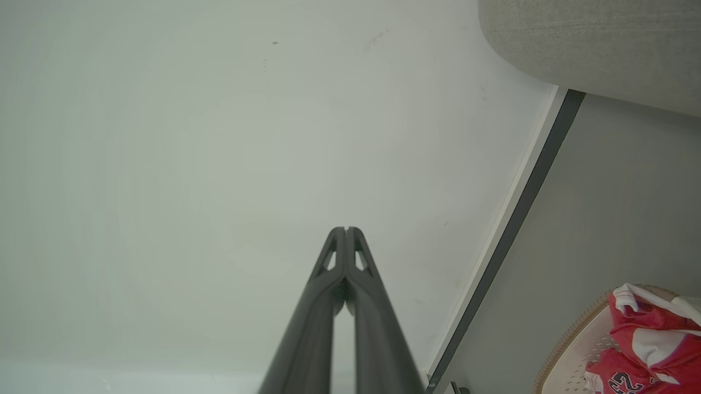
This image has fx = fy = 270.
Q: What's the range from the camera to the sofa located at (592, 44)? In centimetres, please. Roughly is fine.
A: 19 centimetres.
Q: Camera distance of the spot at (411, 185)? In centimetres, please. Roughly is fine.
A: 59 centimetres.
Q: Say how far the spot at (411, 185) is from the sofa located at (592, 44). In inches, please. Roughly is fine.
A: 16 inches.
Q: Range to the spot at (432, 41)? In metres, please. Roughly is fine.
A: 0.45 metres.
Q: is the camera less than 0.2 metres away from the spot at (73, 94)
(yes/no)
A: No.
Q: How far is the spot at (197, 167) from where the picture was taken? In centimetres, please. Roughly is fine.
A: 54 centimetres.
